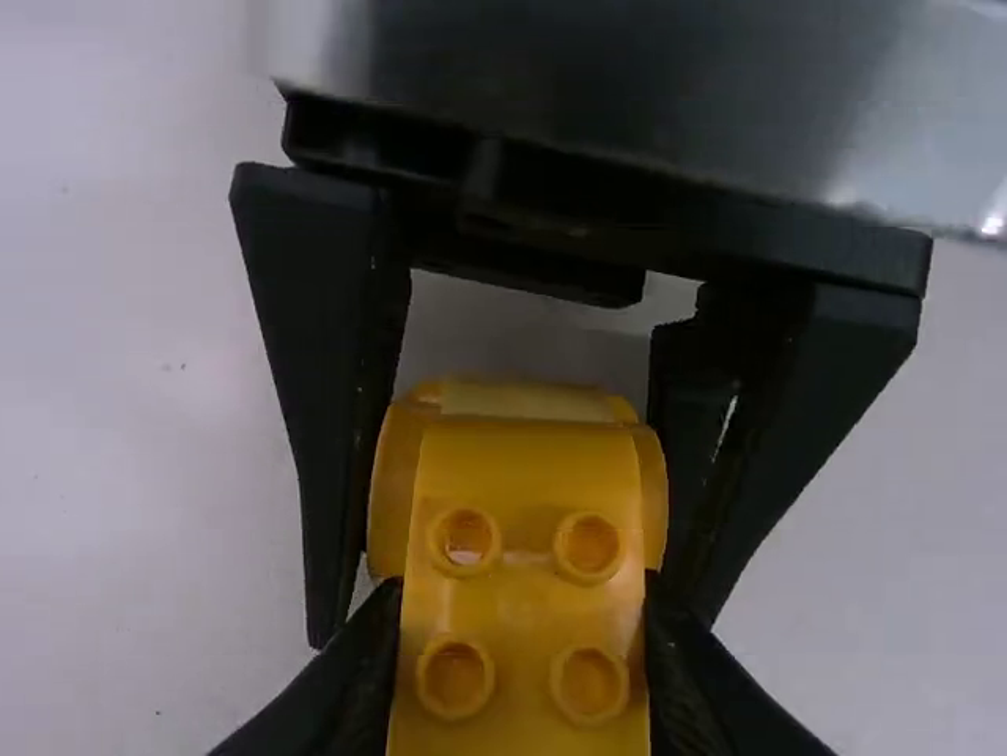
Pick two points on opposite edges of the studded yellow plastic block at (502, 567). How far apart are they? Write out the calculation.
Physical size ≈ 4.4 cm
Edge pixels: (372, 567), (656, 567)
Apparent size = 656 - 372 = 284 px
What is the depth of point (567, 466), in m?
0.088
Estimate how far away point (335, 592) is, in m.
0.104
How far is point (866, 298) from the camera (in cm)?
8.7
